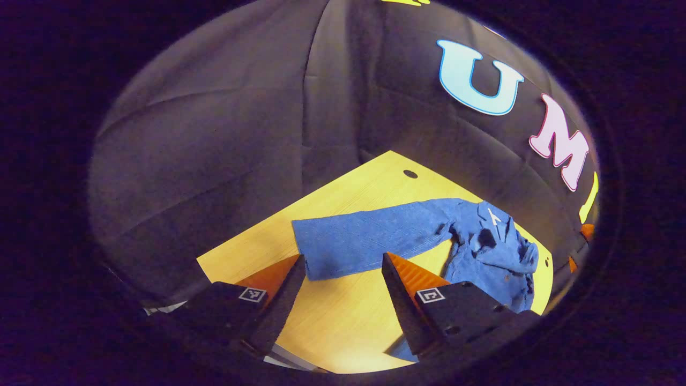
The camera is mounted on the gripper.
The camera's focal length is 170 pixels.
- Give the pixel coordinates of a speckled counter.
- Speckled counter not visible.
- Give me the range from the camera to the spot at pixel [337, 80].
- 0.482m.
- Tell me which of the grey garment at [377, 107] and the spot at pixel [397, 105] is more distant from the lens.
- Grey garment not found.
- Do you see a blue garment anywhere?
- Yes.
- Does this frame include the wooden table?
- Yes.
